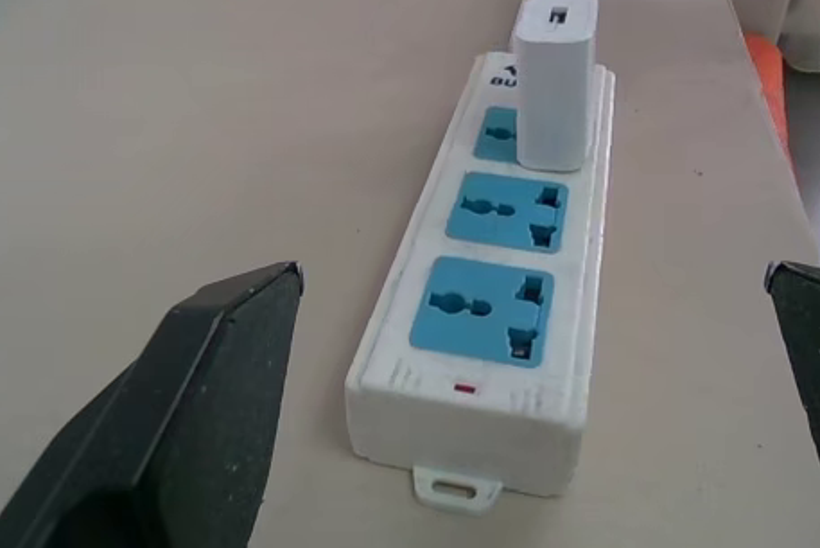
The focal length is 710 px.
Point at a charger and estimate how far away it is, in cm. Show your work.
Pixel: (557, 74)
Edge pixels: (519, 80), (589, 80)
Size in the image = 589 - 519 = 70 px
Physical size ≈ 2.0 cm
Distance from the camera = focal length × physical size / size in the image = 710 × 2.0 / 70 = 20.3 cm
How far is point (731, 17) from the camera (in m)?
0.394
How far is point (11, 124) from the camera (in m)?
0.282
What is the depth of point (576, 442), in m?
0.161
